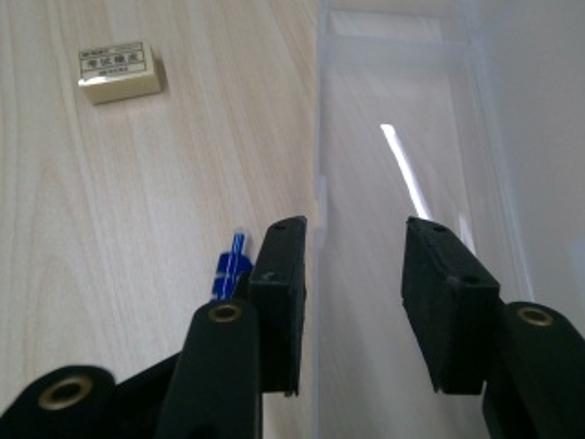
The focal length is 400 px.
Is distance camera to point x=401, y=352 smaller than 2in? No
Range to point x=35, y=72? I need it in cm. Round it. About 19cm
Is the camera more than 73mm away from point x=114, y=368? Yes
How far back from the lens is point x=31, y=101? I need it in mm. About 185mm
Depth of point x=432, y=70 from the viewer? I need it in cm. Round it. About 20cm
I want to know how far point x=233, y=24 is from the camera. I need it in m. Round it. About 0.21m
